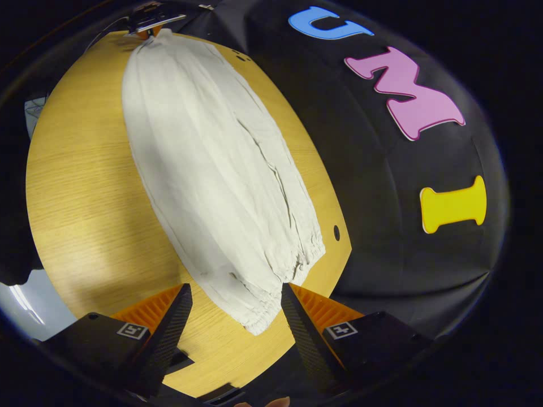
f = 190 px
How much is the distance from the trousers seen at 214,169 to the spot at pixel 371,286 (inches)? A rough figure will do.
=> 33 inches
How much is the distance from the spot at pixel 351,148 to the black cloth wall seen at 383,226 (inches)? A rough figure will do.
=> 16 inches
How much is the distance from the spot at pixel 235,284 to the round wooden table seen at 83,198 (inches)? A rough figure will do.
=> 8 inches
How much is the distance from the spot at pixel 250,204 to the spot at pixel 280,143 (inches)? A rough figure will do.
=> 9 inches
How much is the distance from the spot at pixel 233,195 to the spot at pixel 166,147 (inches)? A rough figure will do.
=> 4 inches
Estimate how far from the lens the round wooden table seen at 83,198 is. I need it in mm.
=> 94 millimeters
